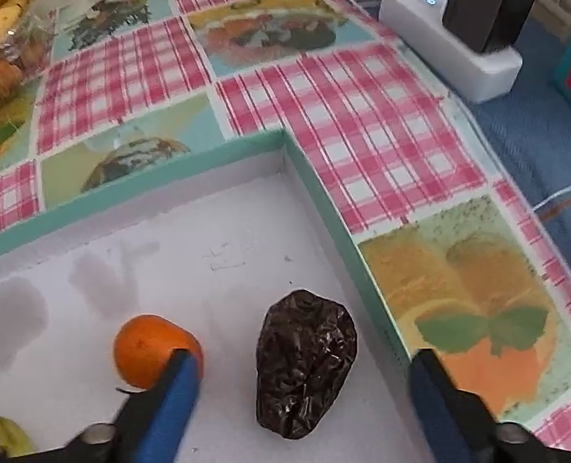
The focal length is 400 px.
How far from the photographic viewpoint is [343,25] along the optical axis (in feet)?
0.868

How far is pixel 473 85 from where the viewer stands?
0.749ft

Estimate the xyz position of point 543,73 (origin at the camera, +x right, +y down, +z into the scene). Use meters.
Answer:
(0.209, -0.133, 0.257)

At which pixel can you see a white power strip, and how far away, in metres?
(452, 50), 0.229 metres

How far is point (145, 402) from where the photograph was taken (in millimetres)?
81

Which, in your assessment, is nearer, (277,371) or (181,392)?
(181,392)

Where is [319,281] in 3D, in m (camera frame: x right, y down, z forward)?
(0.015, 0.023, 0.177)

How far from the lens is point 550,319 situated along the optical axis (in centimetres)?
16.4

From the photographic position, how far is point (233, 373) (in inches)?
6.25

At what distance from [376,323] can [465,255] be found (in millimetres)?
68

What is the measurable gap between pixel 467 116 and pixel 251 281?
0.538ft

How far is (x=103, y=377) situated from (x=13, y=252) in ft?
0.278

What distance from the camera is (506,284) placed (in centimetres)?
17.4

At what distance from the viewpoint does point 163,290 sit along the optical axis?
0.583ft

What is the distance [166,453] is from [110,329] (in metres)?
0.108

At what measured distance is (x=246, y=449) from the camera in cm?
14.3

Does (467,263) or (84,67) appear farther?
(84,67)

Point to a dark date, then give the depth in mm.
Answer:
(306, 372), 133 mm

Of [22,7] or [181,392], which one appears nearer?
[181,392]
